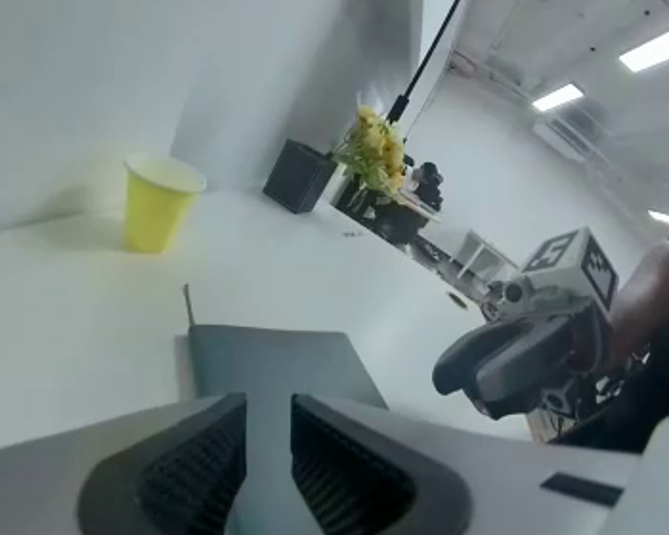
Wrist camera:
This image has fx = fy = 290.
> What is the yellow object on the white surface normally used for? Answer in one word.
Drinking
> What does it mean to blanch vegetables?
Boil briefly, then cool quickly.
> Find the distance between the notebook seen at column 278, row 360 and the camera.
209 millimetres
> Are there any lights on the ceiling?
Yes, there are.
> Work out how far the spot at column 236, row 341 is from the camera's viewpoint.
199 millimetres
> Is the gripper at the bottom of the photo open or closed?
It is open.
